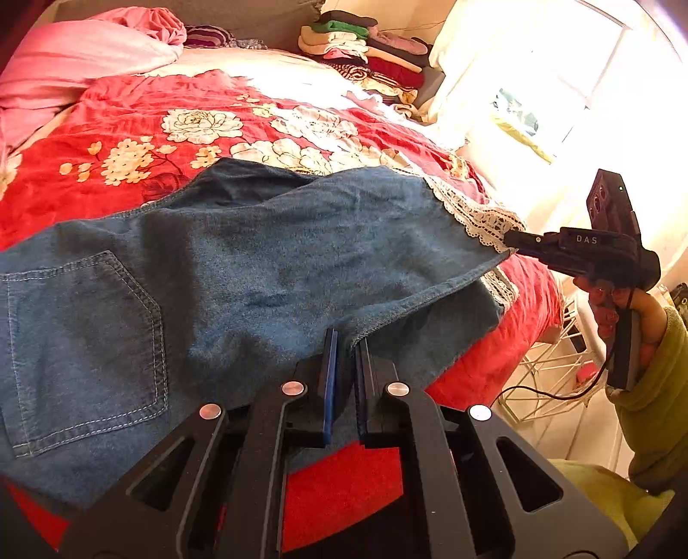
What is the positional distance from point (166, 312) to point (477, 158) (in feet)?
6.425

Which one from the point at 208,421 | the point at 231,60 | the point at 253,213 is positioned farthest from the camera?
the point at 231,60

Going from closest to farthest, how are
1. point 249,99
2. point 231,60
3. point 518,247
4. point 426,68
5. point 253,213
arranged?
point 253,213, point 518,247, point 249,99, point 231,60, point 426,68

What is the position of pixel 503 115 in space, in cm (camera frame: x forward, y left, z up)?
(138.7, -114.8, 113.7)

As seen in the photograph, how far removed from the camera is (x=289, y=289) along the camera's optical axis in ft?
0.520

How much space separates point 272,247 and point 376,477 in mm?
160

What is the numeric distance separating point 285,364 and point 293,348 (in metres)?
0.011

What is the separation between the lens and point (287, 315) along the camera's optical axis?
14.8 cm

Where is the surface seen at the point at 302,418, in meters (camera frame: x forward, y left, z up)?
(0.069, 0.012, -0.042)

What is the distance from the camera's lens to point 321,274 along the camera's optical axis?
0.174m

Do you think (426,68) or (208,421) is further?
(426,68)

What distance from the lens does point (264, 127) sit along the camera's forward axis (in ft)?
1.015

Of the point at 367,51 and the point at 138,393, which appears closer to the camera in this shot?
the point at 138,393

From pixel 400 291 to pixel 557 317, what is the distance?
41.8 cm

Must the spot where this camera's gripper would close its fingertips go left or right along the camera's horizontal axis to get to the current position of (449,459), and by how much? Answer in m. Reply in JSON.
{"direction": "right", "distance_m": 0.025}

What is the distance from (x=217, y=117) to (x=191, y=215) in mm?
232

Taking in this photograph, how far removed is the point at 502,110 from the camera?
1478 mm

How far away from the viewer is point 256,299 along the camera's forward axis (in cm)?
14.3

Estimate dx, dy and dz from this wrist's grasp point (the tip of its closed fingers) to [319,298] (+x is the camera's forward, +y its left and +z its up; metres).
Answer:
(0.034, 0.014, 0.020)

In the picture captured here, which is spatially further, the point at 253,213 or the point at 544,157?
the point at 544,157

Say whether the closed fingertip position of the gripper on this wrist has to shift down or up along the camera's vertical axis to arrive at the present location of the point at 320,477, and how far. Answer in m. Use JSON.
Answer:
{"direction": "down", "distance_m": 0.077}

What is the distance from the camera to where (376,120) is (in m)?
0.503

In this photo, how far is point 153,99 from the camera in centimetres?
30.5

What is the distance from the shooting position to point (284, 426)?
0.062m

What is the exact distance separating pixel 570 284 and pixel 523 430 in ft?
3.190

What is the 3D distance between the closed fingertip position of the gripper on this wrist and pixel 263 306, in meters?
0.049

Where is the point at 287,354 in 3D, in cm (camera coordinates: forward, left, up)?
(12.8, 2.8, -4.0)
